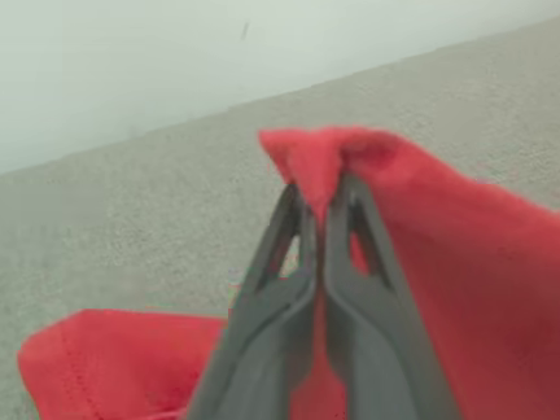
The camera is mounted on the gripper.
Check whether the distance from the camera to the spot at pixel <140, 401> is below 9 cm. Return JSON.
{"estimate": false}
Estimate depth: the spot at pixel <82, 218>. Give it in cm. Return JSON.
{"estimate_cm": 34.0}
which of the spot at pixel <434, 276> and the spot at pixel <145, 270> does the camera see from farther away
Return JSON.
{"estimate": "spot at pixel <145, 270>"}
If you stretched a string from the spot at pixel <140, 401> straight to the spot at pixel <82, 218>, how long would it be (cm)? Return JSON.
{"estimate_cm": 14.9}
